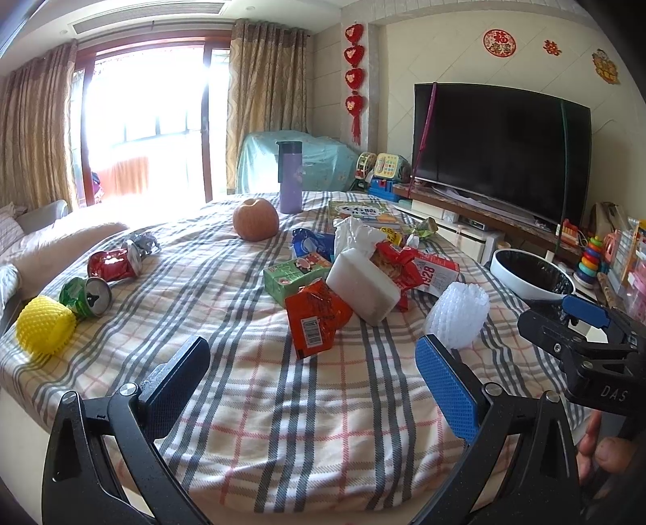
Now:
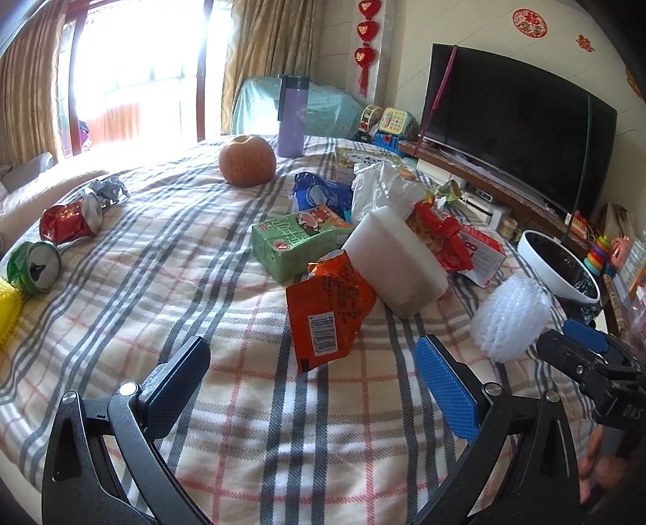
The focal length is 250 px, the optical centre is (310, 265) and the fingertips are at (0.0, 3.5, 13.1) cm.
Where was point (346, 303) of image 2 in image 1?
[324, 310]
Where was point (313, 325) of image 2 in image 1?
[304, 326]
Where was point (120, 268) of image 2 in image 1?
[165, 301]
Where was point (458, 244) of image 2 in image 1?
[411, 268]
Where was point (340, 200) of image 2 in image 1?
[327, 248]
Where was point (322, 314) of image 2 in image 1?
[309, 318]
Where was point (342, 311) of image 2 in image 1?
[322, 315]
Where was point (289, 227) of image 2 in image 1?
[289, 269]
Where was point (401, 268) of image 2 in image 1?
[365, 289]
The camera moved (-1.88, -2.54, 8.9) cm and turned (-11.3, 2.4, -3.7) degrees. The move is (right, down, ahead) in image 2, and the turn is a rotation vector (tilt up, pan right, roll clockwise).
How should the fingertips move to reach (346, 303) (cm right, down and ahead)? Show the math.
Same point in image 1: (324, 310)
Lens distortion: small
Corrected for the turn = (324, 310) rotated by (11.3, -2.4, 3.7) degrees = (312, 261)
Parallax in y = 261 − 303 = -42 px
Pixels from centre = 261 − 265 = -4 px
Depth = (focal length × move down − pixels from centre × move ahead) ÷ parallax = (250 × (-2.54) − (-4) × 8.9) ÷ (-42) = (-635 − (-35.6)) ÷ (-42) = -599.4 ÷ (-42) = 14.3 cm
Right of the camera = (x − centre x) × depth ÷ focal length = (346 − 310) × 14.3 ÷ 250 = 2.1 cm
Down from the camera = (y − centre y) × depth ÷ focal length = (303 − 265) × 14.3 ÷ 250 = 2.2 cm
From the fingertips = (right, down, depth) − fingertips = (2.1, 2.2, 14.3) − (0.0, 3.5, 13.1) = (2.1, -1.3, 1.2) cm
Between the fingers? no
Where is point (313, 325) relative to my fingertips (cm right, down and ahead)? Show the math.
Same point in image 1: (304, 326)
Lens distortion: small
Corrected for the turn = (304, 326) rotated by (11.3, -2.4, 3.7) degrees = (292, 275)
Parallax in y = 275 − 325 = -50 px
Pixels from centre = 275 − 265 = 10 px
Depth = (focal length × move down − pixels from centre × move ahead) ÷ parallax = (250 × (-2.54) − 10 × 8.9) ÷ (-50) = (-635 − 89) ÷ (-50) = -724 ÷ (-50) = 14.5 cm
Right of the camera = (x − centre x) × depth ÷ focal length = (313 − 310) × 14.5 ÷ 250 = 0.2 cm
Down from the camera = (y − centre y) × depth ÷ focal length = (325 − 265) × 14.5 ÷ 250 = 3.5 cm
From the fingertips = (right, down, depth) − fingertips = (0.2, 3.5, 14.5) − (0.0, 3.5, 13.1) = (0.2, 0.0, 1.4) cm
Between the fingers? maybe
